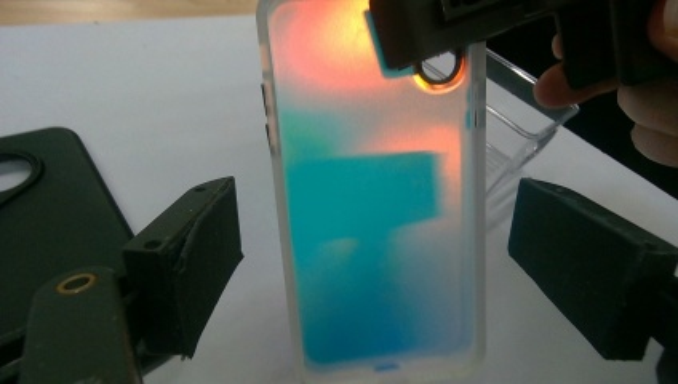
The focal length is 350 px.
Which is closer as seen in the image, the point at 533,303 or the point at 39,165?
the point at 39,165

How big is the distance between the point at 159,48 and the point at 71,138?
0.476 feet

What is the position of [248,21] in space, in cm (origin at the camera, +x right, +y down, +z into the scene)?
(-10.4, -19.6, 39.7)

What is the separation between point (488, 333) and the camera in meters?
0.205

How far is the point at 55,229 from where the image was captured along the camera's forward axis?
0.566 ft

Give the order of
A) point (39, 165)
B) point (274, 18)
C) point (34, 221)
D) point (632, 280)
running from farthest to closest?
point (39, 165), point (34, 221), point (274, 18), point (632, 280)

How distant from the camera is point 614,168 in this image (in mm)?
372

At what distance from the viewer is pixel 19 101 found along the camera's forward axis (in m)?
0.237

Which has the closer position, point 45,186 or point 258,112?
point 45,186

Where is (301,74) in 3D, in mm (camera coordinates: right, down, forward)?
(-12, -37, 109)

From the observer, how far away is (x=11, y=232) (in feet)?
0.545

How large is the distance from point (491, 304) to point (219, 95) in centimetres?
26.2

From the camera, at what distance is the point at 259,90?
0.313 metres

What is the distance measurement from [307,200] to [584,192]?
0.334 metres

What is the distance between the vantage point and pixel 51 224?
0.174 meters

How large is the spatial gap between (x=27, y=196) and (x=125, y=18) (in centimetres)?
28.8

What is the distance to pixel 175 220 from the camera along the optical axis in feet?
0.236

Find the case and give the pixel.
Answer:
(371, 240)
